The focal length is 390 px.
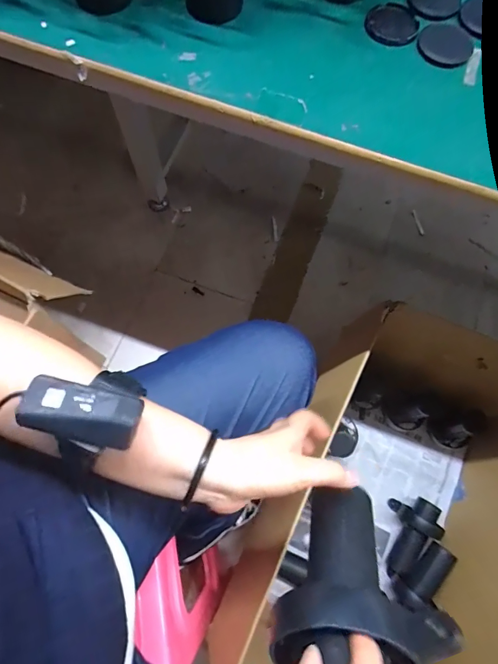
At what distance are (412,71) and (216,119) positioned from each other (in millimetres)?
191

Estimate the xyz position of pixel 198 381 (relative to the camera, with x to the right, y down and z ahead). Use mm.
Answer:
(-55, 54, 421)

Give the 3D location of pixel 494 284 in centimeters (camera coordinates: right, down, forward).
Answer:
(73.1, -14.3, 115.4)

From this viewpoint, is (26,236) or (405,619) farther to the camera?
(26,236)

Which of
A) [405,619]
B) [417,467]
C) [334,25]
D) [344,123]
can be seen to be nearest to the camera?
[405,619]

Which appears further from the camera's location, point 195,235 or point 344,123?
point 195,235

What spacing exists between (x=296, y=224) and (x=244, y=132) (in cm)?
84.5

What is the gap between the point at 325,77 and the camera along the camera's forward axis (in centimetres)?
36.2

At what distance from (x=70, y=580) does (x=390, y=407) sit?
2.626ft

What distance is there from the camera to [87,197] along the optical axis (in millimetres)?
1143

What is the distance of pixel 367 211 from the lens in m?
1.238

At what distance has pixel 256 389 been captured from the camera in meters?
0.435

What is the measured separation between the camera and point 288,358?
17.92 inches

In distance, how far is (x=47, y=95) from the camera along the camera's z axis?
1130 millimetres

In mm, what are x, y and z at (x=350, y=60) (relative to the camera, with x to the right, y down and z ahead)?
(97, -258, 369)

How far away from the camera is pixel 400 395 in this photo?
889 mm

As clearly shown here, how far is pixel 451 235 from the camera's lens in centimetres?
119.4

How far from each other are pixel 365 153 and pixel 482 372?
0.600 metres

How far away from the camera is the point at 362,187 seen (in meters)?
1.201

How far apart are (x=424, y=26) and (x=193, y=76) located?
0.769 feet

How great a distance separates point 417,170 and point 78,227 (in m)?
1.056

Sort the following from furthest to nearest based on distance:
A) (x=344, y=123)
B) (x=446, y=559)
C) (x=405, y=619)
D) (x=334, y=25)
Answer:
(x=446, y=559), (x=334, y=25), (x=344, y=123), (x=405, y=619)

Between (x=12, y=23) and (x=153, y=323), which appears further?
(x=153, y=323)
